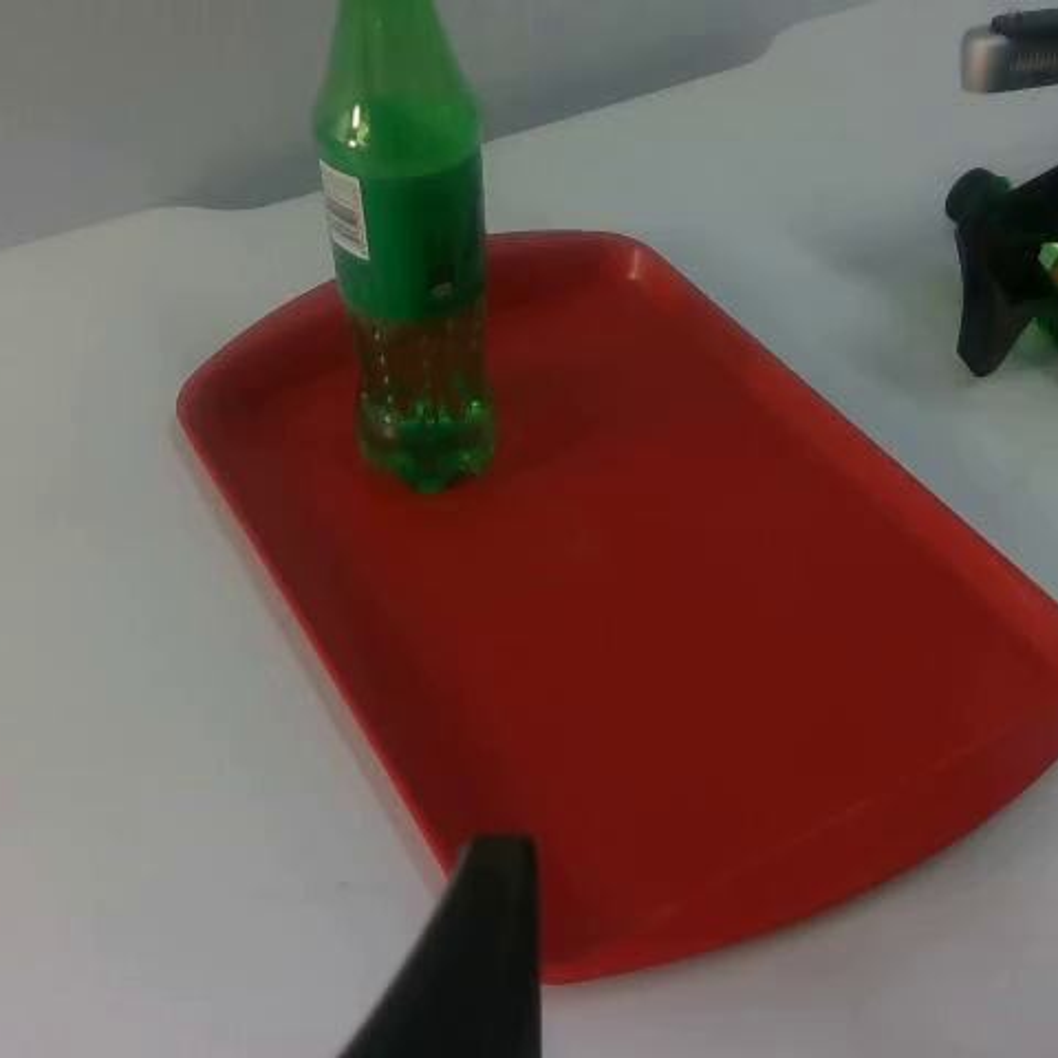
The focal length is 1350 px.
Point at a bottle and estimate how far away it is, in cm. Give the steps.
Pixel: (397, 111)
Edges: (333, 248), (483, 240)
Apparent size = √((483 − 333)² + (248 − 240)²) = 150 px
True size ≈ 5.6 cm
Distance = focal length × true size / apparent size = 1350 × 5.6 / 150 = 50.4 cm
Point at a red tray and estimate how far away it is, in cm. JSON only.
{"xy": [697, 649], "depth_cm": 52.7}
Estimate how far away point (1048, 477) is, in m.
0.594
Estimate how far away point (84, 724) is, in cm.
51.0
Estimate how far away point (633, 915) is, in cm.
44.8
